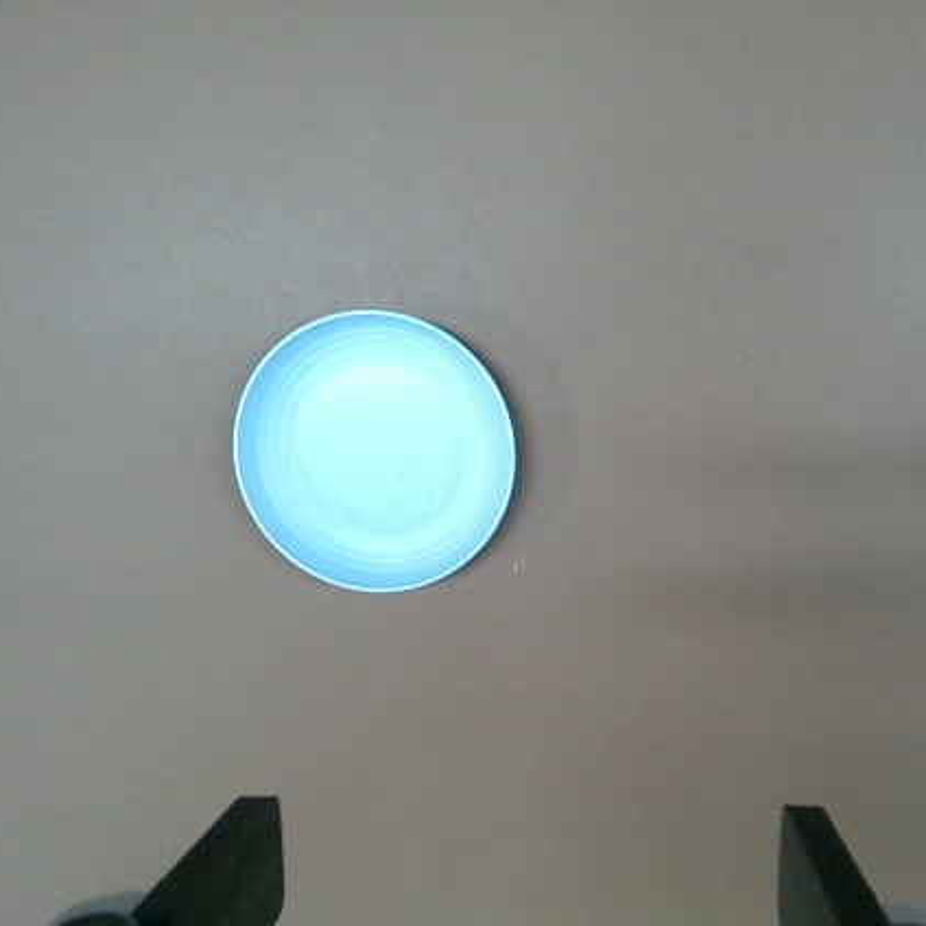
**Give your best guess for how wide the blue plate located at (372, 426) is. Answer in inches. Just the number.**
7.7

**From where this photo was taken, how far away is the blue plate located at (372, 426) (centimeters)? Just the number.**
60.9

